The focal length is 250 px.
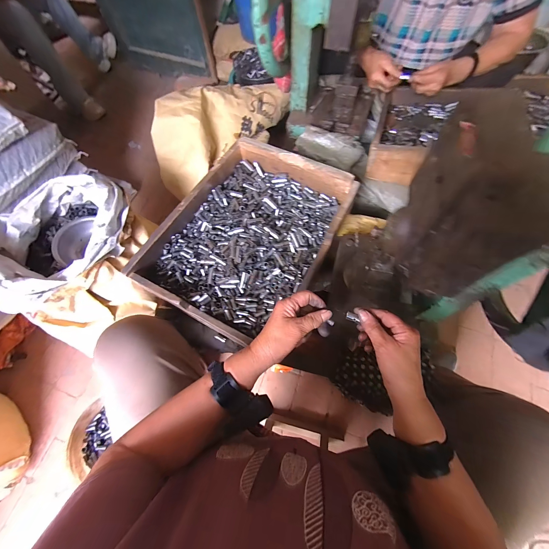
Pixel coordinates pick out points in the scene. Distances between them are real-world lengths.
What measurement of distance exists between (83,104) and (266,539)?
197.0 centimetres

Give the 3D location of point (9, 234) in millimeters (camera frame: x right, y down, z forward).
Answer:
(-648, -99, 606)

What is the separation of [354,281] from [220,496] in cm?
40.8

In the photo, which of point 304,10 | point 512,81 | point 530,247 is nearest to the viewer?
point 530,247

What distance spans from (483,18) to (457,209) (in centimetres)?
83.0

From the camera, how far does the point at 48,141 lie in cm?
82.8

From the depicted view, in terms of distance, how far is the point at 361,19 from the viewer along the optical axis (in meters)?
0.536

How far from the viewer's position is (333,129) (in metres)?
0.706

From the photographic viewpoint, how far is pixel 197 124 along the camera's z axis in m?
0.773

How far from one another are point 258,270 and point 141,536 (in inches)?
17.33

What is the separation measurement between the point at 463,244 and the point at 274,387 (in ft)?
2.489

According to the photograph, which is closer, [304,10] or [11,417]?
[304,10]

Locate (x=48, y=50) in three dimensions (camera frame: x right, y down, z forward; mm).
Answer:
(-1062, -1055, 1166)

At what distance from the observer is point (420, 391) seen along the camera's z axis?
1.055 feet

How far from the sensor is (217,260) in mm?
567

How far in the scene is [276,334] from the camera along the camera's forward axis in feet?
1.161

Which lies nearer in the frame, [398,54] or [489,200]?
[489,200]

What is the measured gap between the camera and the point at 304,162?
23.46 inches

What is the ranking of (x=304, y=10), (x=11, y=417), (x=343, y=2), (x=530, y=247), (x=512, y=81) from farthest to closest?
(x=11, y=417)
(x=512, y=81)
(x=304, y=10)
(x=343, y=2)
(x=530, y=247)

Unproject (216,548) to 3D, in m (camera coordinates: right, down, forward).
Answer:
(-0.049, 0.234, 0.211)

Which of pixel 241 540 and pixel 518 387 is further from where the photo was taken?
pixel 518 387

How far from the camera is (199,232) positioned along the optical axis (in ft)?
2.000

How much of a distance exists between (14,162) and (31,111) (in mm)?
681
